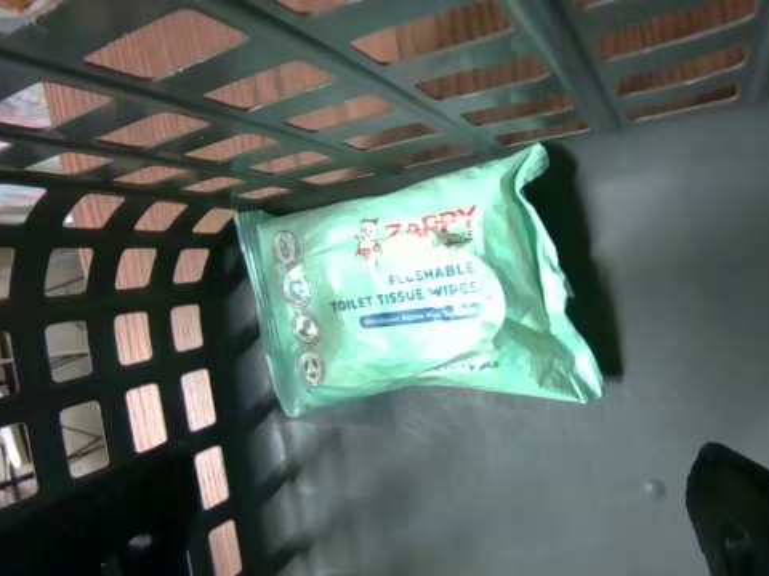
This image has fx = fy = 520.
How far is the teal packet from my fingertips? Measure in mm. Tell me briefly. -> Measured at the fingertips, my distance to the teal packet is 82 millimetres.
